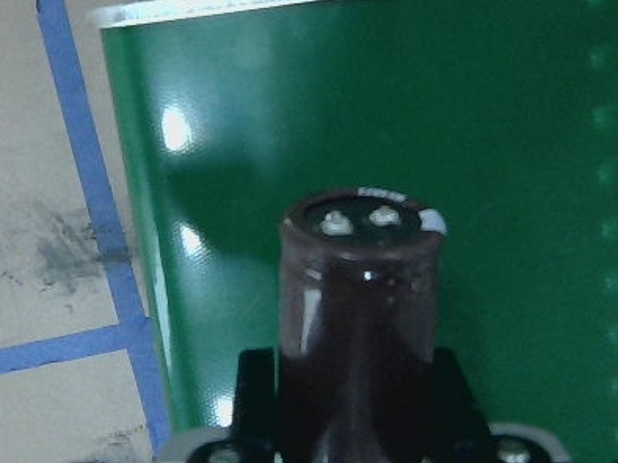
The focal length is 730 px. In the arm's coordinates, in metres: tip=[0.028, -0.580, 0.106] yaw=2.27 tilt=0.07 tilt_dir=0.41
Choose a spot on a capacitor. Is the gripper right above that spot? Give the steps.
Capacitor: pixel (358, 336)
Where the gripper would land: (344, 395)
Offset right in the image ≈ 0.002 m
Offset up in the image ≈ 0.026 m
Image right, in the arm's axes = (cos(yaw), sin(yaw)) = (cos(2.27), sin(2.27)) = (-0.644, 0.765)
Image up, in the arm's axes = (-sin(yaw), cos(yaw)) = (-0.765, -0.644)
Move = offset right × image right + offset up × image up = 0.002 × (-0.644, 0.765) + 0.026 × (-0.765, -0.644) = (-0.021, -0.015) m
Goal = tip + move = (0.028, -0.580) + (-0.021, -0.015) = (0.007, -0.595) m
Length of the move = √((-0.021)² + (-0.015)²) = 0.026 m
Lined up (within 0.02 m)? 0.026 ≥ 0.02, so no
